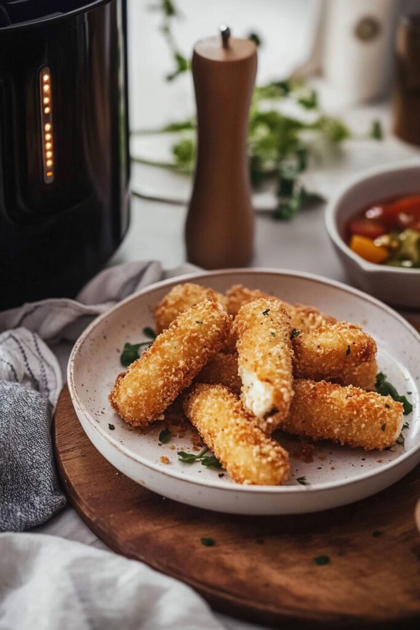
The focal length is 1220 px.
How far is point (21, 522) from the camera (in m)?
0.746
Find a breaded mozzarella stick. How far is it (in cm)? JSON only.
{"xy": [265, 358], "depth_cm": 74.6}
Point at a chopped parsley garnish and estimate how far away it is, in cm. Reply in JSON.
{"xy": [392, 392], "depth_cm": 81.7}
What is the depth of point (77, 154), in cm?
83.4
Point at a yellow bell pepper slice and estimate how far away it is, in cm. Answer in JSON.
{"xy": [368, 250], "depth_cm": 94.8}
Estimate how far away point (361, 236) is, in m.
0.969
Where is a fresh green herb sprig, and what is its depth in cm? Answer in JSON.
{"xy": [199, 458], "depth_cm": 76.1}
